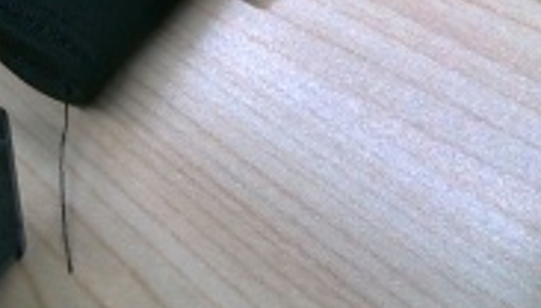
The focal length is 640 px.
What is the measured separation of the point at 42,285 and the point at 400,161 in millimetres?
57

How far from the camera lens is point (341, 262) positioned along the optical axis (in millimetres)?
98

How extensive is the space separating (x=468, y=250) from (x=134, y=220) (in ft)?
0.17

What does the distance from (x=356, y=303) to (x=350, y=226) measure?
0.44 inches

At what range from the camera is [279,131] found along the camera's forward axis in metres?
0.10

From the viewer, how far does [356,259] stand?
0.322 feet

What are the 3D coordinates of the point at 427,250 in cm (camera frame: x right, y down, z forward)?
(2.4, 1.4, 9.9)

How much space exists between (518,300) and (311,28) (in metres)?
0.05

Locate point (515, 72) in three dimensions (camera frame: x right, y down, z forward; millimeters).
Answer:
(42, -14, 109)

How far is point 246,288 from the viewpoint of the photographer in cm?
9.6

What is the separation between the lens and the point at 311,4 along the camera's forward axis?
0.11m

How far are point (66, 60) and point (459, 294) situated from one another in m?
0.07

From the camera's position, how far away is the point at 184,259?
3.86 inches

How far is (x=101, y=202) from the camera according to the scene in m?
0.10

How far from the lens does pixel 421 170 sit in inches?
4.04

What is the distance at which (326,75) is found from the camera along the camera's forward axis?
10.9 centimetres

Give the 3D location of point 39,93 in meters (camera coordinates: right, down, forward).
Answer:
(-0.039, -0.010, 0.107)
